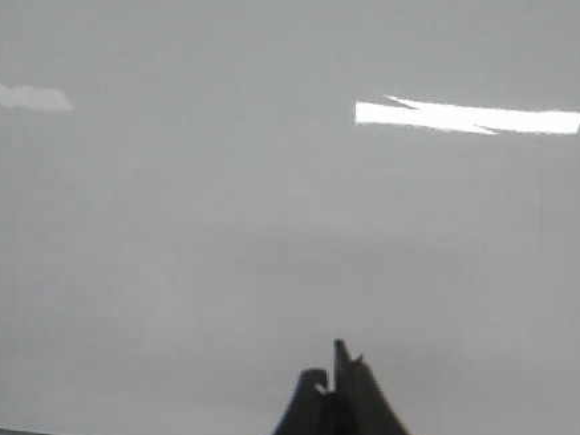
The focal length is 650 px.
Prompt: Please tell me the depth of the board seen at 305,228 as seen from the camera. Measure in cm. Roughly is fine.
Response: 35

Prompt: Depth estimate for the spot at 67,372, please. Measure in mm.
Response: 381

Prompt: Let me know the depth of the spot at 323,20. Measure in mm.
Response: 343

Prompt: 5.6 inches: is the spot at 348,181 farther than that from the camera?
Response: yep

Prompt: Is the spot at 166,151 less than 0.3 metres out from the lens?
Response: nope

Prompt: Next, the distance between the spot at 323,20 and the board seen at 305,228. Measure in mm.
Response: 109

